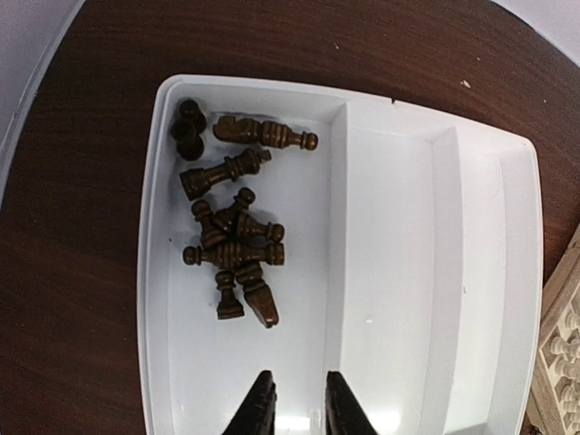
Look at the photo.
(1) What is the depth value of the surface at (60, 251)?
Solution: 16.1 cm
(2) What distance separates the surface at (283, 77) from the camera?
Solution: 20.0 cm
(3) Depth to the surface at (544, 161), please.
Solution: 24.4 cm
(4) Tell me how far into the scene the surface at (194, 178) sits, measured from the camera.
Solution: 16.4 cm
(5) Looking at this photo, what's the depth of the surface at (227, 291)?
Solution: 16.9 cm
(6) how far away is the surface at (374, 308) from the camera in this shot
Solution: 19.1 cm
